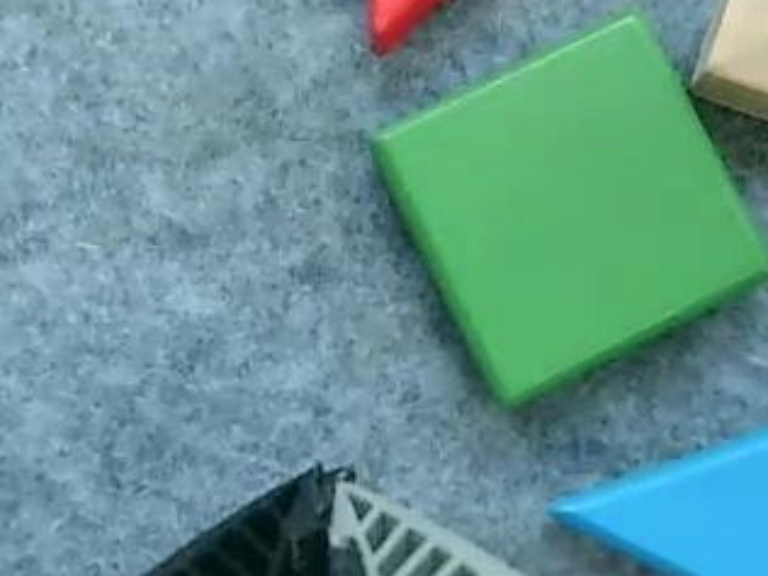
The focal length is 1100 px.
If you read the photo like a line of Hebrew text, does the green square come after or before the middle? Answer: before
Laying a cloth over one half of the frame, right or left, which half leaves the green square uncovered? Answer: left
